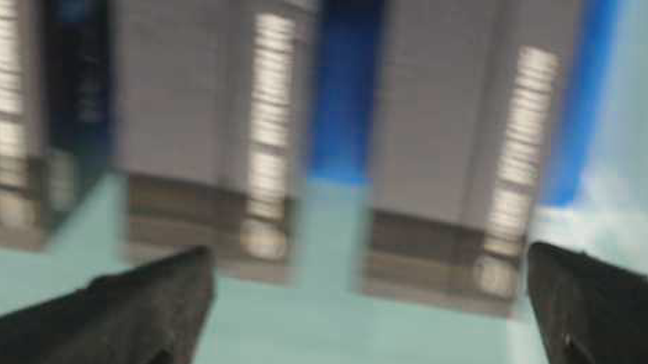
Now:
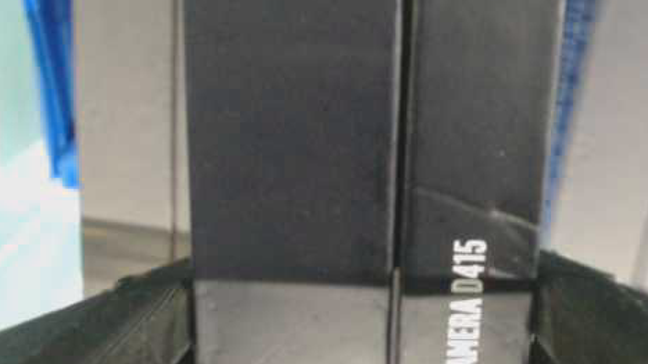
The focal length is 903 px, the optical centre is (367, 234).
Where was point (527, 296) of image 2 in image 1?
moved
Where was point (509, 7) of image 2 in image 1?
out of view
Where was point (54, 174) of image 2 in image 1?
out of view
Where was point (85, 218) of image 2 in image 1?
out of view
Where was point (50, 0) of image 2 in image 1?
out of view
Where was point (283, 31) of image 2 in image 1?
out of view
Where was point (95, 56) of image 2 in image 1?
out of view
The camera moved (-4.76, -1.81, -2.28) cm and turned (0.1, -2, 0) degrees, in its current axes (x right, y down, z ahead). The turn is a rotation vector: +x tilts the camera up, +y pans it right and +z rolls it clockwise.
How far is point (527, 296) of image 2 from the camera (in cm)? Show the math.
Same point in image 1: it moved, so can't triangulate
Estimated depth ≈ 13.2 cm
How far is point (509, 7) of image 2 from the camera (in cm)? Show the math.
Same point in image 1: out of view, so can't triangulate
Estimated depth ≈ 11.4 cm
